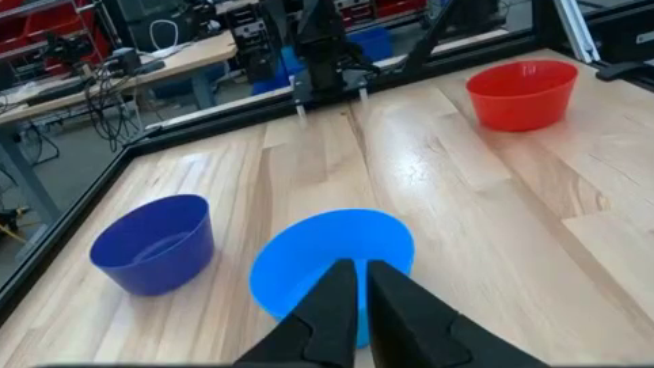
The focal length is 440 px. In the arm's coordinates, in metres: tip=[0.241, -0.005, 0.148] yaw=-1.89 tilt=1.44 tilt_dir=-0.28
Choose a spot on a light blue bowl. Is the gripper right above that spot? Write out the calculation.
Light blue bowl: at (362, 235)
Spot straight below the gripper: below the picture
Error right in the picture ≈ -0.008 m
Error up in the picture ≈ 0.219 m
Picture right, in the arm's axes = (cos(yaw), sin(yaw)) = (cos(-1.89), sin(-1.89)) = (-0.314, -0.949)
Picture up, in the arm's axes = (-sin(yaw), cos(yaw)) = (0.949, -0.314)
Move = error right · picture right + error up · picture up = -0.008 · (-0.314, -0.949) + 0.219 · (0.949, -0.314) = (0.210, -0.061) m
New position = tip + move = (0.241, -0.005) + (0.210, -0.061) = (0.451, -0.066) m
Distance to move = √(0.210² + (-0.061)²) = 0.219 m
Lined up (within 0.02 m)? 0.219 ≥ 0.02, so no
